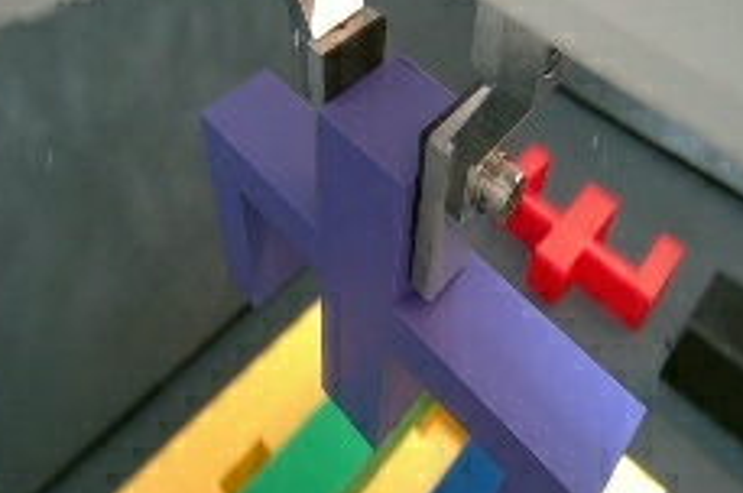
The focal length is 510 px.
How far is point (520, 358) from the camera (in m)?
0.137
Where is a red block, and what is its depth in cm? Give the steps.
Pixel: (569, 248)
Endpoints: (543, 297), (608, 197)
Size in pixels = √((608 - 543)² + (297 - 197)²) = 119 px
True size ≈ 10.4 cm
Distance = focal length × true size / size in pixels = 510 × 10.4 / 119 = 44.6 cm
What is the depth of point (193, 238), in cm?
39.6
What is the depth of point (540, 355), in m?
0.138
